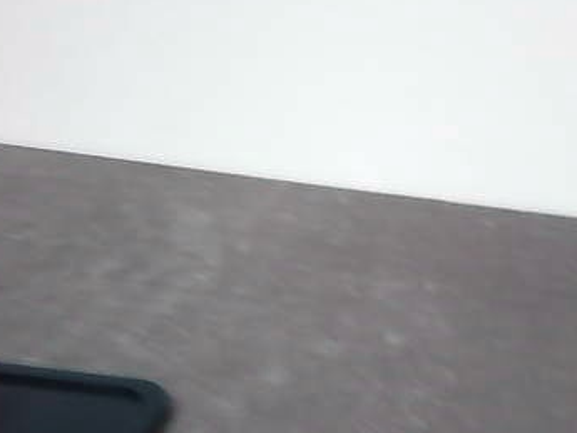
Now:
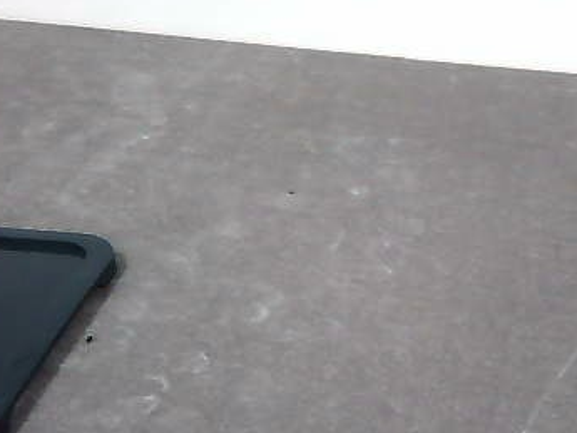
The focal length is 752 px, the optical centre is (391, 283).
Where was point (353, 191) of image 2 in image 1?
[391, 339]
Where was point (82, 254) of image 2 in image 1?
[138, 400]
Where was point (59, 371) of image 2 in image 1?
out of view
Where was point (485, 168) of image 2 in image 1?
[516, 317]
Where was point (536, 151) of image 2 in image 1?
[565, 301]
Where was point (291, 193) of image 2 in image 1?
[332, 339]
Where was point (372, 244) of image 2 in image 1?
[406, 396]
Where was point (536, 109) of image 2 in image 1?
[566, 257]
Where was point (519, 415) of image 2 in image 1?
out of view
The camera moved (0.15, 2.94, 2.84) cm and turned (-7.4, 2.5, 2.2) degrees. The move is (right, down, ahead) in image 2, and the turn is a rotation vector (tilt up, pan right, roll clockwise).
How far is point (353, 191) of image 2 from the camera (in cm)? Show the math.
Match in image 1: (391, 339)
Lens distortion: small
Corrected for the turn = (391, 339) rotated by (7.4, -2.5, -2.2) degrees = (358, 242)
Parallax in y = 242 - 191 = 51 px
Pixels from centre = 242 - 283 = -41 px
Depth = (focal length * move down - pixels from centre * move ahead) / parallax = (752 * 2.94 - (-41) * 2.84) / 51 = (2210.88 - (-116.44)) / 51 = 2327.32 / 51 = 45.6 cm
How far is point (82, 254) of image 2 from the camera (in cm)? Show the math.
Match in image 1: (138, 400)
Lens distortion: small
Corrected for the turn = (138, 400) rotated by (7.4, -2.5, -2.2) degrees = (107, 313)
Parallax in y = 313 - 254 = 59 px
Pixels from centre = 313 - 283 = 30 px
Depth = (focal length * move down - pixels from centre * move ahead) / parallax = (752 * 2.94 - 30 * 2.84) / 59 = (2210.88 - 85.2) / 59 = 2125.68 / 59 = 36.0 cm
